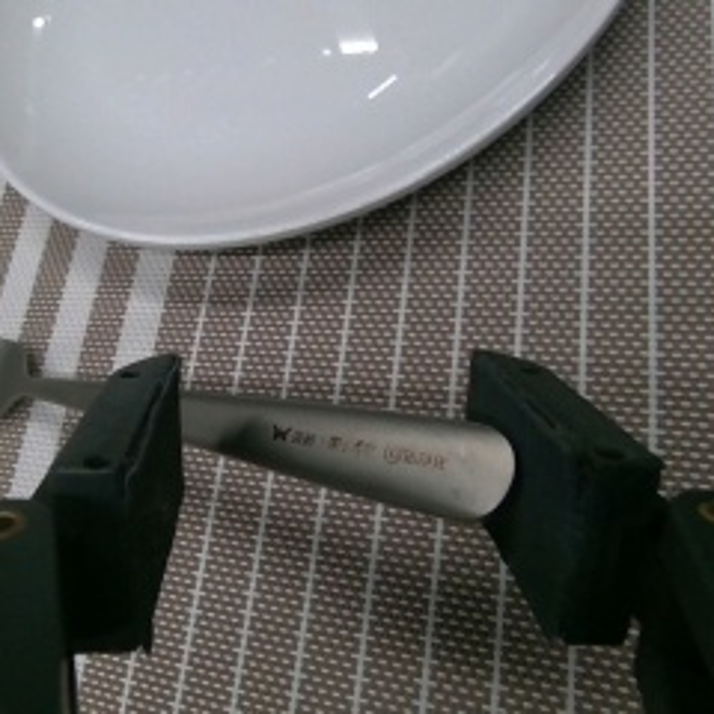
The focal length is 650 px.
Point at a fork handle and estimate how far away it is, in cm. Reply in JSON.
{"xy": [429, 465], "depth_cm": 8.7}
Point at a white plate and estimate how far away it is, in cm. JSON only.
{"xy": [206, 123], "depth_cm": 18.6}
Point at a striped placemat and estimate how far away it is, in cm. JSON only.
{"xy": [647, 245], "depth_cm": 14.0}
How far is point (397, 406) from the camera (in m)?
0.146
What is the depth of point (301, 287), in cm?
16.3
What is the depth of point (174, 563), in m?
0.151
